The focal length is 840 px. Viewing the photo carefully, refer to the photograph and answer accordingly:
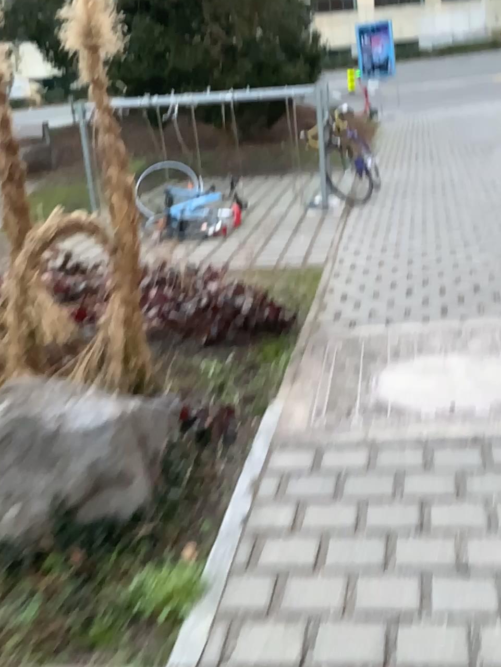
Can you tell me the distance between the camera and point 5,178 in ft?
12.5

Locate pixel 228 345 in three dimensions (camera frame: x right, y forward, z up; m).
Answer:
(-0.11, 4.22, -0.06)

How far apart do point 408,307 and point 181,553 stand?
2559 mm

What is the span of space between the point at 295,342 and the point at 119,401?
178 centimetres

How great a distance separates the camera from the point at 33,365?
3.92 m

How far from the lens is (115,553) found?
254cm

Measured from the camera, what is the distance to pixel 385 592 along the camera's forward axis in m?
2.21

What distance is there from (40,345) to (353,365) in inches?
58.3

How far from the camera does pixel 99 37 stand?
3.28 meters

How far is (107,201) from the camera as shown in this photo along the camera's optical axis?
3397mm

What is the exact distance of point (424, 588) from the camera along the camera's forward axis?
7.27 feet

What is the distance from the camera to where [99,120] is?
3319mm

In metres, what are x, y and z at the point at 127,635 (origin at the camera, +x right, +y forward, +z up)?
(-0.32, 2.23, -0.79)

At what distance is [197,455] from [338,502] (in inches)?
22.2

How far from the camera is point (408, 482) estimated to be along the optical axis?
9.19 feet

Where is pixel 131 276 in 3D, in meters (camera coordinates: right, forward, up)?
(-0.50, 3.52, 0.24)
